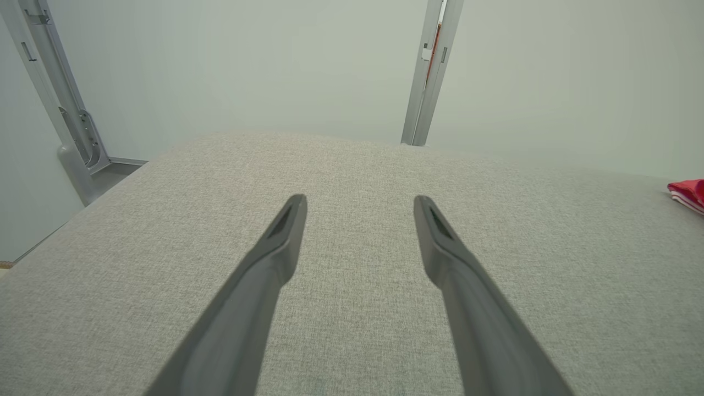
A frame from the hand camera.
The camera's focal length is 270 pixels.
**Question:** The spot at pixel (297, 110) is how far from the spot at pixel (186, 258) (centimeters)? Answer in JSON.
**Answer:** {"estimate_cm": 60.0}

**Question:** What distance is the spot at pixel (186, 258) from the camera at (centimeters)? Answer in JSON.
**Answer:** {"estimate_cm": 22.5}

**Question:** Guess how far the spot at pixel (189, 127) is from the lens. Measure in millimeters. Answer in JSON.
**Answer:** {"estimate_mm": 806}

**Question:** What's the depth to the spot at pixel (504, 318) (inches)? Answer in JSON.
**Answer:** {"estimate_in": 2.3}

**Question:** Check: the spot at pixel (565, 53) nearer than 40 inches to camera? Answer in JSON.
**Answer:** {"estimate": true}

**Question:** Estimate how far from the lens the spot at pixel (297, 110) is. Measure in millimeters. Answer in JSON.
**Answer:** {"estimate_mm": 753}

